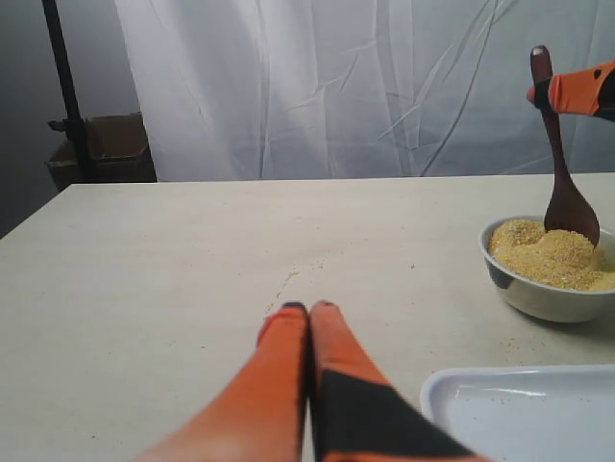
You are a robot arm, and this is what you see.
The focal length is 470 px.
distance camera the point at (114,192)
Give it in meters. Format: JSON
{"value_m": 0.746}
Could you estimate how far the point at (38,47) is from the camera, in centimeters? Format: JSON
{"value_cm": 112.1}
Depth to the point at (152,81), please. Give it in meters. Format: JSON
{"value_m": 0.830}
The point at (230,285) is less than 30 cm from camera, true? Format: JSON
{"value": false}
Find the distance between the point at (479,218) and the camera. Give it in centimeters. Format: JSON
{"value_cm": 60.0}
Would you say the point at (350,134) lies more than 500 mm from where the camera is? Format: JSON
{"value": true}
